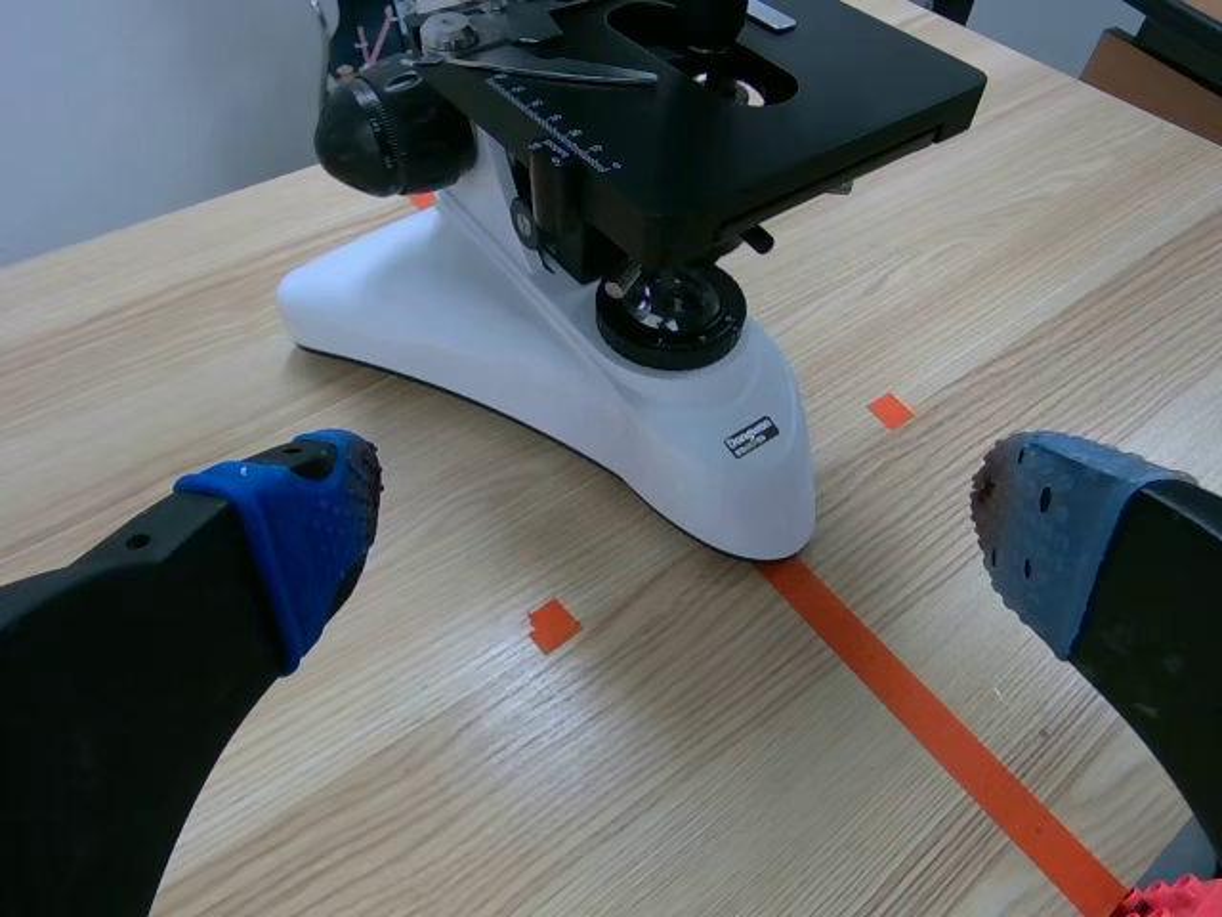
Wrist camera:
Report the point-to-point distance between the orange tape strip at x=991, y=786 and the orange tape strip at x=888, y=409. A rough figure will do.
approx 20 cm
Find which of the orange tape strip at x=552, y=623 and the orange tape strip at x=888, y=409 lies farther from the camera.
The orange tape strip at x=888, y=409 lies farther out.
